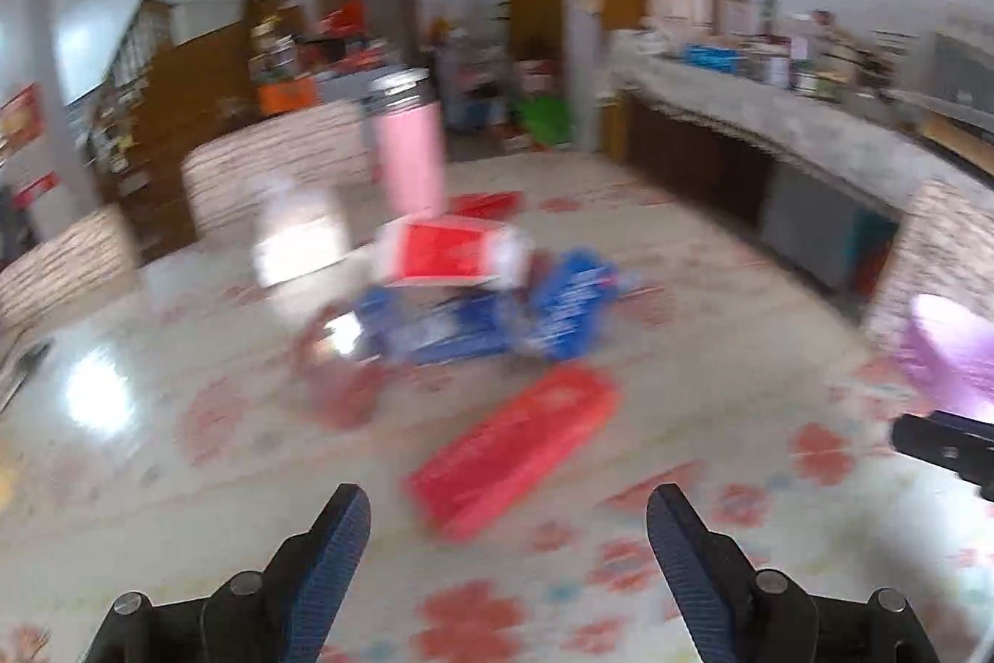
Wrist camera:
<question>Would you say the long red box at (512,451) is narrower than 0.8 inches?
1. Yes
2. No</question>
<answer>2</answer>
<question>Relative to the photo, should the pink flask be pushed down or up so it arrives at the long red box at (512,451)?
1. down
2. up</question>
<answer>1</answer>
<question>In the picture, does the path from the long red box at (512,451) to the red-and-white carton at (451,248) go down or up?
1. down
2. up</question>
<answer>2</answer>
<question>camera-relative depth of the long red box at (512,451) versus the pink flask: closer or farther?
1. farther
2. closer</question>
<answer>2</answer>
